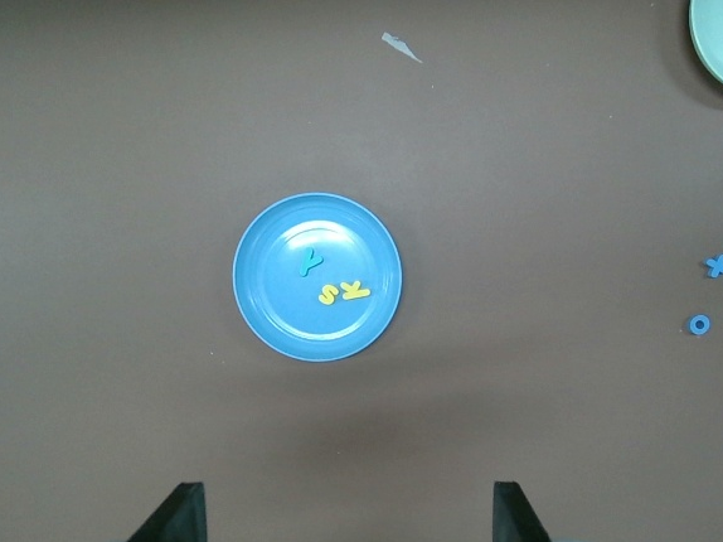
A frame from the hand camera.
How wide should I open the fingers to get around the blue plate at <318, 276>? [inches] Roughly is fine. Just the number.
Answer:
8
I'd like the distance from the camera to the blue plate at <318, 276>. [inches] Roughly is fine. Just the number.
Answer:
23
